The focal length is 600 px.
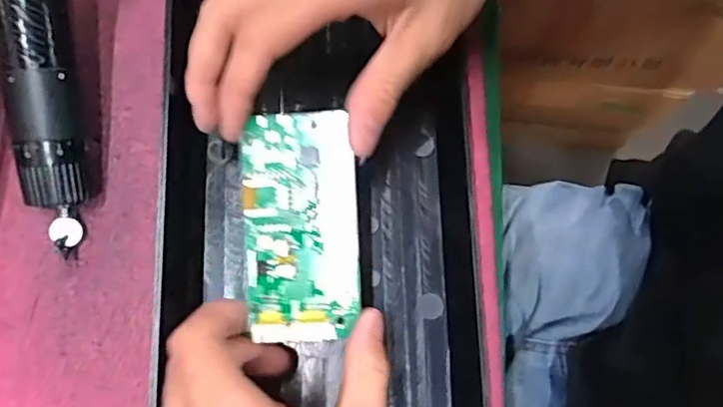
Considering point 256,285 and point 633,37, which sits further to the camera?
point 633,37

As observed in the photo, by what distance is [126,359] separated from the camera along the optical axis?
285 millimetres

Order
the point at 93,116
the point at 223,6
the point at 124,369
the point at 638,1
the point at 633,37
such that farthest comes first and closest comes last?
1. the point at 633,37
2. the point at 638,1
3. the point at 93,116
4. the point at 124,369
5. the point at 223,6

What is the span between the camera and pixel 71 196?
28.3 cm

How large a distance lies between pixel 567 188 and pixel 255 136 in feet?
1.213

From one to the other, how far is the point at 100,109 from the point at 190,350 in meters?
0.164

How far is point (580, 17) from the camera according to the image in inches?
26.54

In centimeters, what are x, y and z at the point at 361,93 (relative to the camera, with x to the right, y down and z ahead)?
(0.0, -4.5, 24.9)

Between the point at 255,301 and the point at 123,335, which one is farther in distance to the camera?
the point at 123,335

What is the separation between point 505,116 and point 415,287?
74.7 centimetres

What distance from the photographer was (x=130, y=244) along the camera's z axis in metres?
0.295

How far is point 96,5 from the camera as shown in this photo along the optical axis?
0.326 m

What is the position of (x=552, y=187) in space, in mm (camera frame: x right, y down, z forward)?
(172, -15, 545)

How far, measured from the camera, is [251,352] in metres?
0.253

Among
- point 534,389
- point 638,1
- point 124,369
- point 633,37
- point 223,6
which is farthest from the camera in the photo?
point 633,37

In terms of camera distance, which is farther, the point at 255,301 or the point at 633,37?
the point at 633,37

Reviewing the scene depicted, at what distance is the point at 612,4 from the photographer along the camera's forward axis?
65.1 cm

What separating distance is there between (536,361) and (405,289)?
0.243 m

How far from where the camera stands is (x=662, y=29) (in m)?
0.700

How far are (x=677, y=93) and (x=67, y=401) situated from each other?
2.830ft

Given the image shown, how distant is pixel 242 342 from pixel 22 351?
0.380 ft

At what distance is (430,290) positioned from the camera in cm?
28.8

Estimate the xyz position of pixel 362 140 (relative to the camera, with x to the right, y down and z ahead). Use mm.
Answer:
(1, -26, 252)
